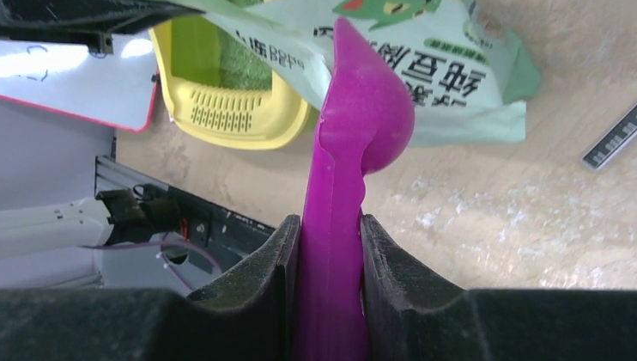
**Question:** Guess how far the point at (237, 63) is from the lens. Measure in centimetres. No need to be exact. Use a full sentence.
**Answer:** The range from the camera to the point at (237, 63) is 60 centimetres.

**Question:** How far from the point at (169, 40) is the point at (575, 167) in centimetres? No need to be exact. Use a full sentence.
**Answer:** In the real scene, the point at (575, 167) and the point at (169, 40) are separated by 55 centimetres, point to point.

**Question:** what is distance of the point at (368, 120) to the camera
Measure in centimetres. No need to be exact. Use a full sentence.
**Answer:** Measured from the camera, the point at (368, 120) is 16 centimetres away.

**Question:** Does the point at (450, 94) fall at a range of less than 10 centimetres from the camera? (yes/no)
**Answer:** No

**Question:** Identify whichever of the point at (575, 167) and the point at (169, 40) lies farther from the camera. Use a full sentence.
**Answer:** Comparing how far the point at (575, 167) and the point at (169, 40) are from the camera, the farther is the point at (169, 40).

